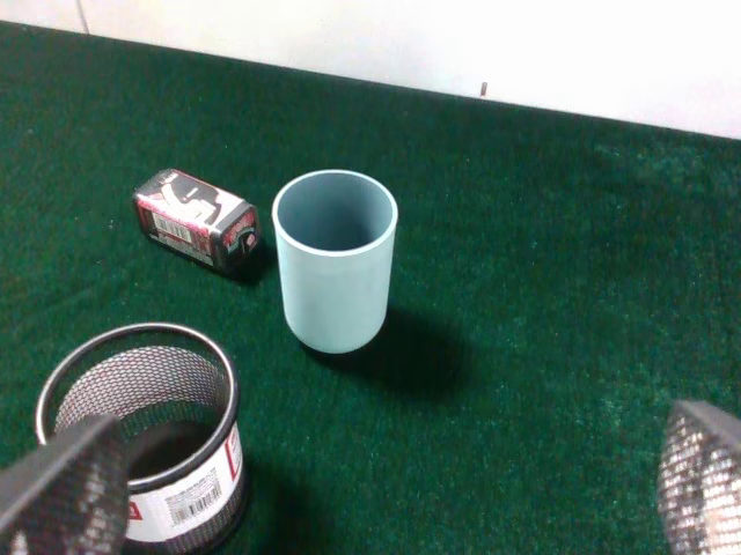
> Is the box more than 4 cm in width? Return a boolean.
True
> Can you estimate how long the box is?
9.3 cm.
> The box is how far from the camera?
47.9 cm.
